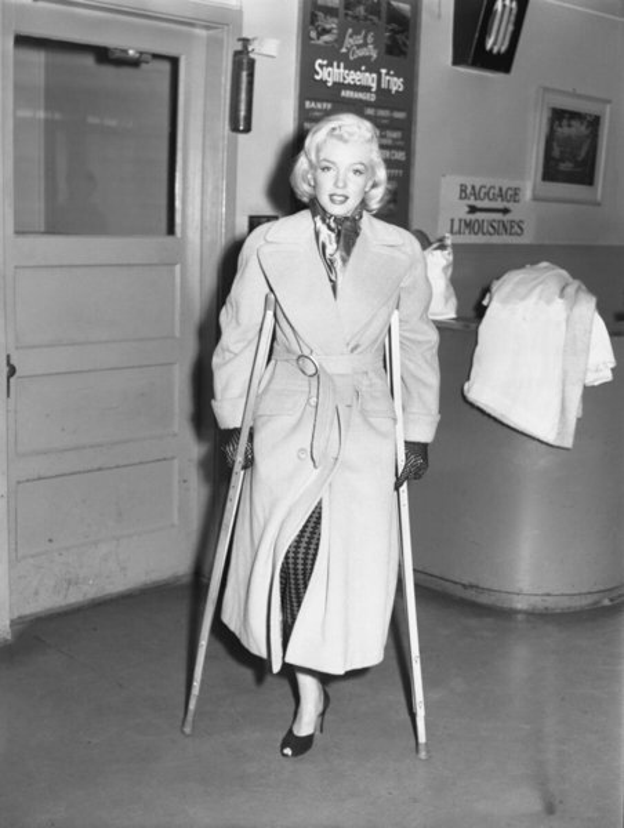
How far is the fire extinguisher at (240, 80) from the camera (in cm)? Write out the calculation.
Edge pixels: (244, 37), (239, 134)
True size ≈ 40.5 cm
Apparent size = √((244 − 239)² + (134 − 37)²) = 97 px
Focal length ≈ 1240 px
Depth = focal length × true size / apparent size = 1240 × 40.5 / 97 = 517.7 cm
